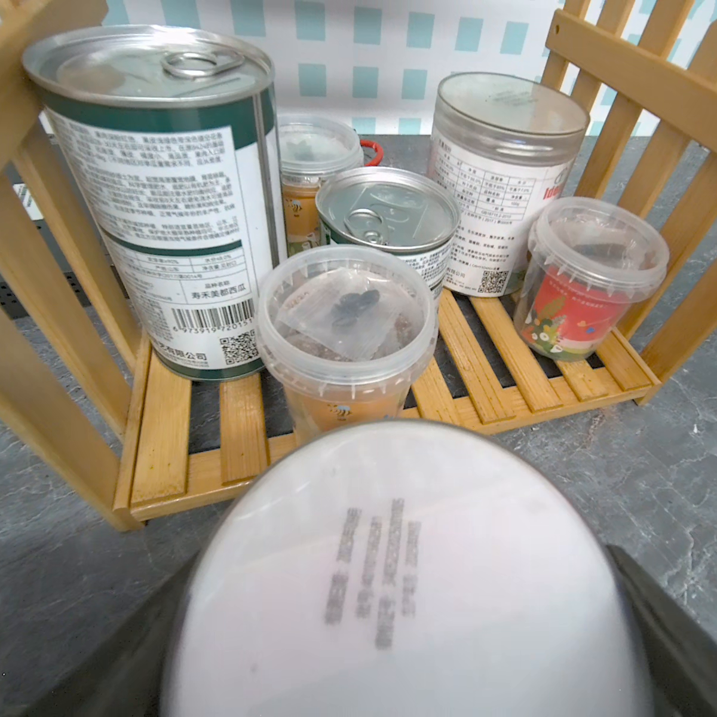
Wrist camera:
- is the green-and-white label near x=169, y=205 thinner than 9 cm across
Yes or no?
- yes
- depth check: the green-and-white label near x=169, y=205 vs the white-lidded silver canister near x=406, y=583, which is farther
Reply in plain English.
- The farther one is the green-and-white label.
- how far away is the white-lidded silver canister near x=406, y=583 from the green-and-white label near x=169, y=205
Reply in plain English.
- About 12.9 cm apart.
